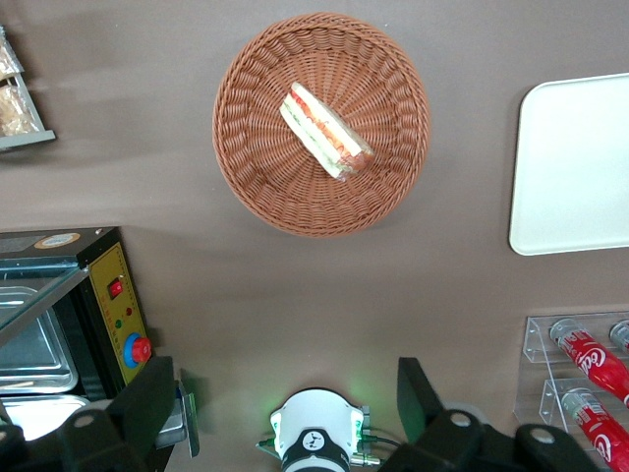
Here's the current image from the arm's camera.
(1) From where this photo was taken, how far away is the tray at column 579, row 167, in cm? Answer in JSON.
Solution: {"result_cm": 57.5}
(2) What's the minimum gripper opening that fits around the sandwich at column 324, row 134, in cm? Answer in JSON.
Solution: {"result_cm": 5.6}
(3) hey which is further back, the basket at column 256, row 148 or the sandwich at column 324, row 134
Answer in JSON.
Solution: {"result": "basket"}
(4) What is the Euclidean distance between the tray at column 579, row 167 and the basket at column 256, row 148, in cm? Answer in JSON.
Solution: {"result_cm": 49.0}
